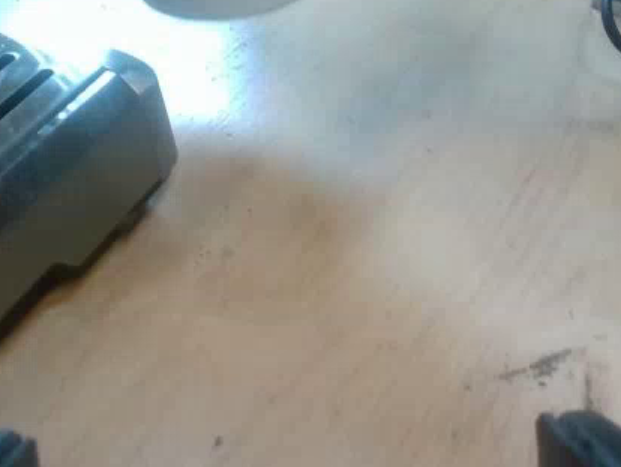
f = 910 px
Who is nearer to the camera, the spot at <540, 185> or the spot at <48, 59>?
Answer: the spot at <48, 59>
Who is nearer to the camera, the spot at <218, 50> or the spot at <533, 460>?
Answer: the spot at <533, 460>
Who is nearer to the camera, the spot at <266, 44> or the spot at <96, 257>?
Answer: the spot at <96, 257>
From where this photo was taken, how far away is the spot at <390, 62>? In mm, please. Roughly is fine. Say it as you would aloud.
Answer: four hundred fifty millimetres
